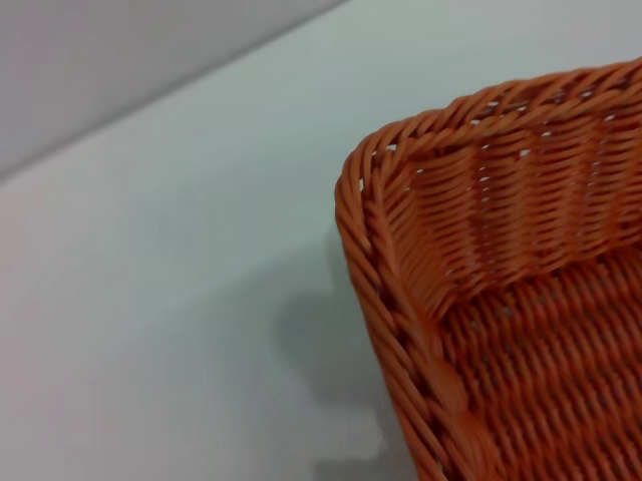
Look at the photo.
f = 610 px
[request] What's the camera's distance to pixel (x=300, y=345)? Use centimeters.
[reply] 35.0 cm
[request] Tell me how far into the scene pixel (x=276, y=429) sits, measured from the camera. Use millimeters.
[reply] 331 mm
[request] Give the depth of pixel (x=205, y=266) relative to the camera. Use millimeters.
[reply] 384 mm
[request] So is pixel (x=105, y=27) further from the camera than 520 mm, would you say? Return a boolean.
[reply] false
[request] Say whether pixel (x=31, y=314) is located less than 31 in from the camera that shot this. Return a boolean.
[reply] true
